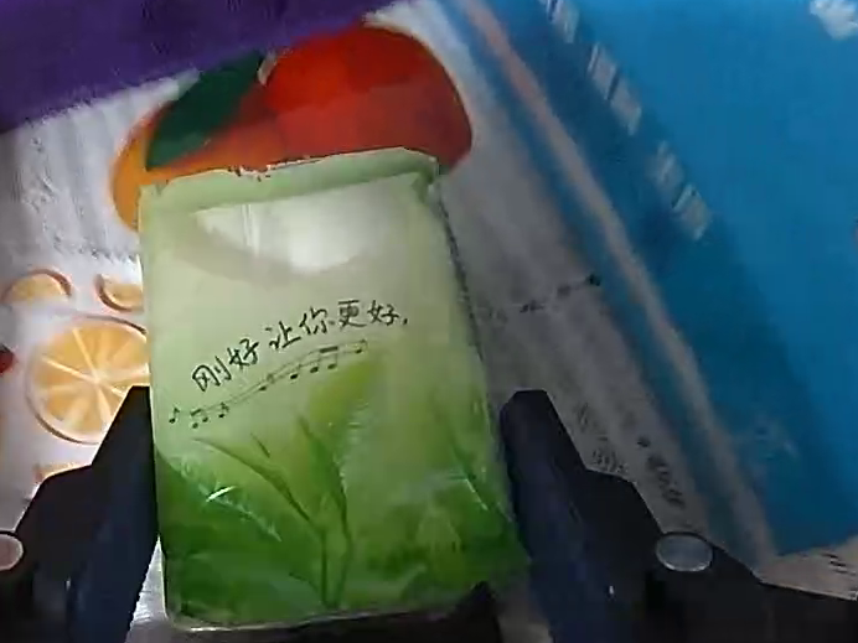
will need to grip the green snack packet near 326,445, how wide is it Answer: 0.048 m
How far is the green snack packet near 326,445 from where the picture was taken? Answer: 0.101 m
